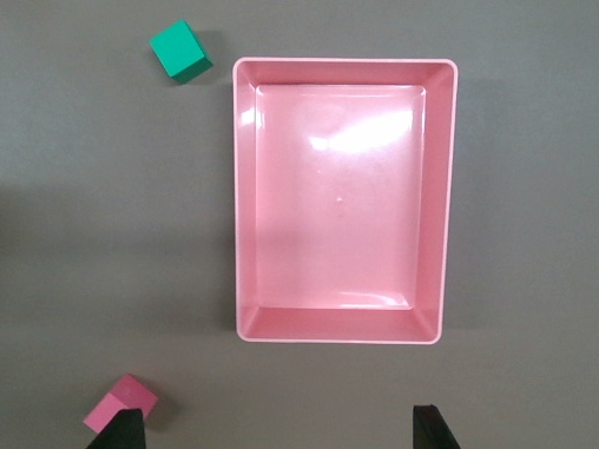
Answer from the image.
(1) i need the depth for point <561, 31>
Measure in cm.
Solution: 56.9
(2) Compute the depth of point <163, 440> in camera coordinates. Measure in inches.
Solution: 26.3
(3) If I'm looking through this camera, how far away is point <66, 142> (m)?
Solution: 0.612
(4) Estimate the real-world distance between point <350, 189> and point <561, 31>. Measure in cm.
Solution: 32.6
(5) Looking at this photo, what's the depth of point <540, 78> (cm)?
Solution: 57.7
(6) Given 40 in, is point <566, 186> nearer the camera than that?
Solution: yes
